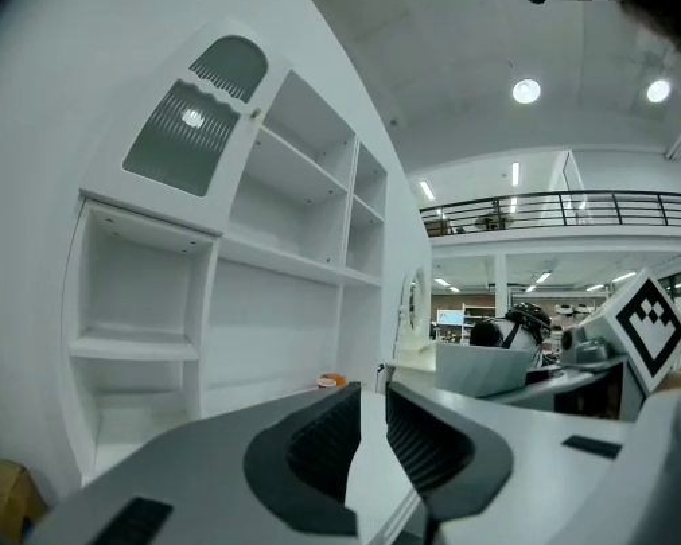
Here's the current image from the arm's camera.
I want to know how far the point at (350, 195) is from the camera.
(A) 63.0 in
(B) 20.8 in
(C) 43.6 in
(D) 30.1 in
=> (D) 30.1 in
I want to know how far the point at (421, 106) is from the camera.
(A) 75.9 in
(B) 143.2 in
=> (B) 143.2 in
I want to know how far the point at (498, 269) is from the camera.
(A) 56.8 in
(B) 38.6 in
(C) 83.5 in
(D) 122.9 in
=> (D) 122.9 in
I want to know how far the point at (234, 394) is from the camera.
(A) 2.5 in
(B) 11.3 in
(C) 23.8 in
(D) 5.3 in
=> (C) 23.8 in
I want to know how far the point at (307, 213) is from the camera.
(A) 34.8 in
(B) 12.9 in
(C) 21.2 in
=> (A) 34.8 in
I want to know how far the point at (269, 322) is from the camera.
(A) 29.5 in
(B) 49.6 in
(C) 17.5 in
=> (A) 29.5 in
